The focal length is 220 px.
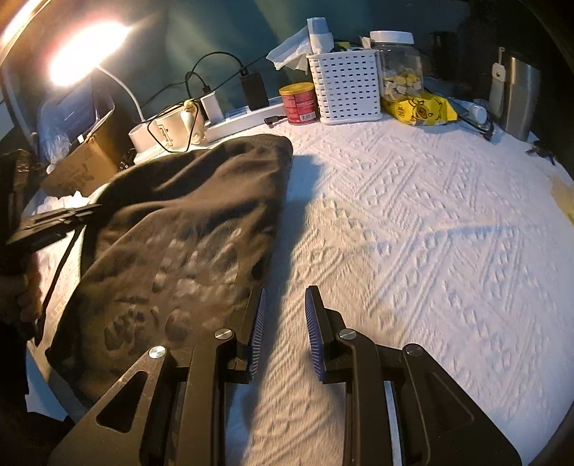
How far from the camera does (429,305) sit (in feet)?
0.388

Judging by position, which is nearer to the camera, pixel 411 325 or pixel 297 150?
pixel 411 325

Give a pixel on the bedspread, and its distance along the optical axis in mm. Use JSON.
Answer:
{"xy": [430, 214], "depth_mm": 161}

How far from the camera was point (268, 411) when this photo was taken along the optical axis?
0.103 metres

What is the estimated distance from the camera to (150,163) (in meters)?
0.220

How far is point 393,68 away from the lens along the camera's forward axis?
0.218 metres

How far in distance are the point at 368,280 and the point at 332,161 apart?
149 millimetres

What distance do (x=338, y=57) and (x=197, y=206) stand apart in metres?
0.259

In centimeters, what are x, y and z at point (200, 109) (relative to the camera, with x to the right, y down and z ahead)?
(-15.6, -23.0, 34.1)

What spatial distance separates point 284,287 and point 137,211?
181 mm

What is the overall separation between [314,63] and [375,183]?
190 millimetres

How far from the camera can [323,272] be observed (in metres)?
0.156

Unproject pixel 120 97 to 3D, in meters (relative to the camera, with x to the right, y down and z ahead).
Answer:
(-0.376, -0.315, 0.328)

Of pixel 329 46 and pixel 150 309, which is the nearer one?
pixel 150 309

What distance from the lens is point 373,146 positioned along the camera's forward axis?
0.790 feet

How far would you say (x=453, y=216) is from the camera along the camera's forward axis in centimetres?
15.3

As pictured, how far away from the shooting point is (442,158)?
200 millimetres

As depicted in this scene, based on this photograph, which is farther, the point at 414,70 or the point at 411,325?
the point at 414,70
